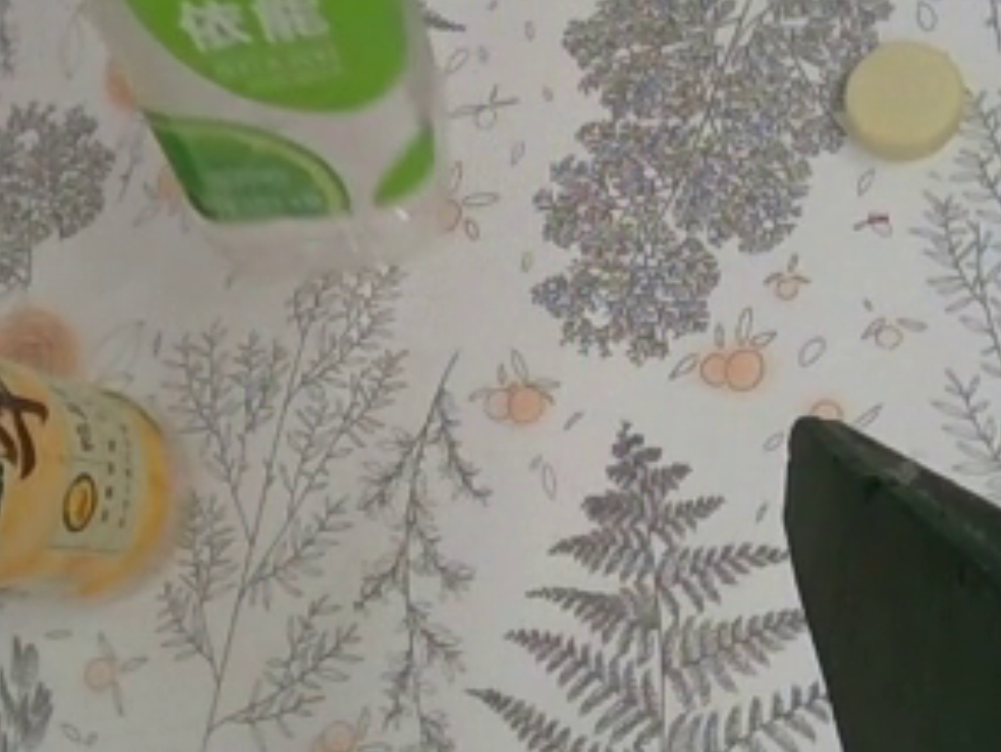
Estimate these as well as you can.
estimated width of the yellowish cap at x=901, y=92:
3.0 centimeters.
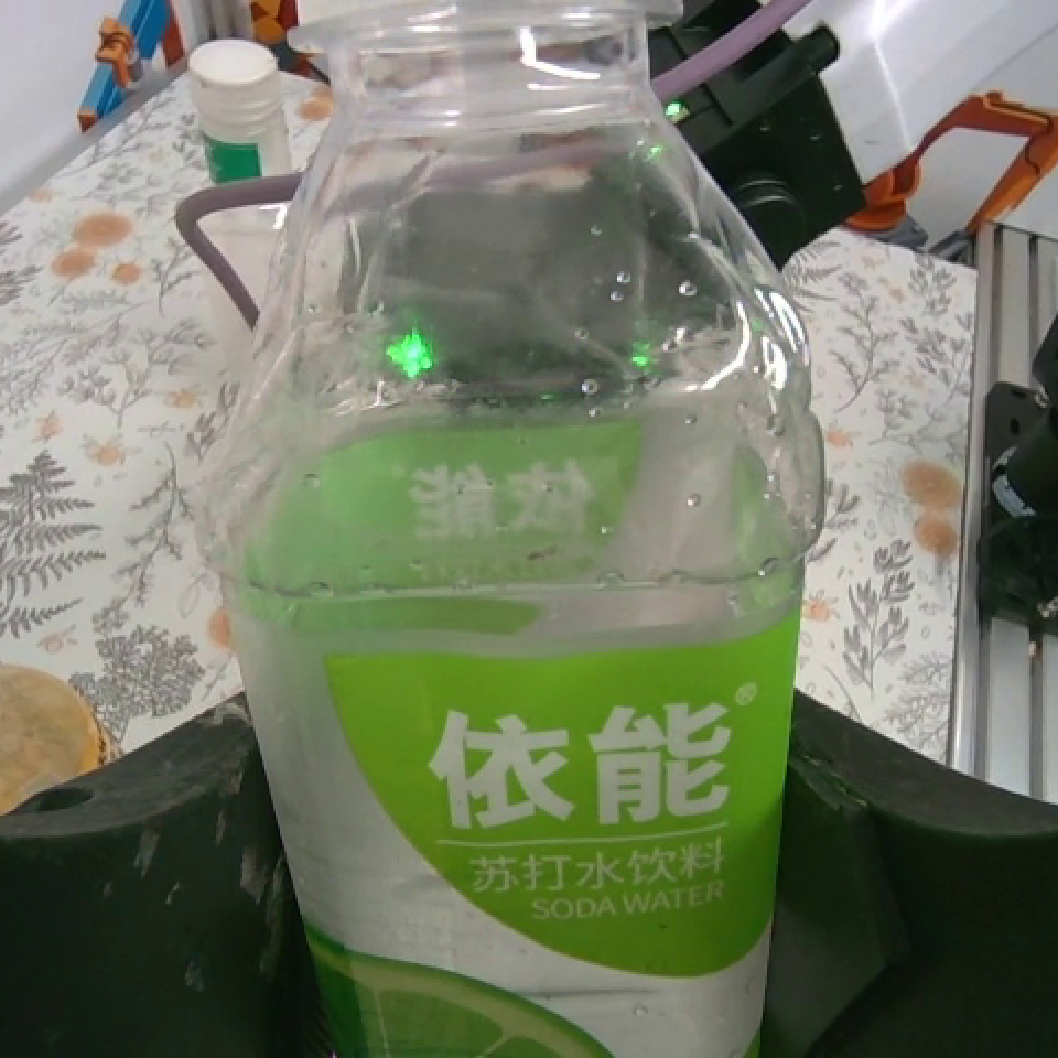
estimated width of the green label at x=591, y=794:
3.5 centimeters.
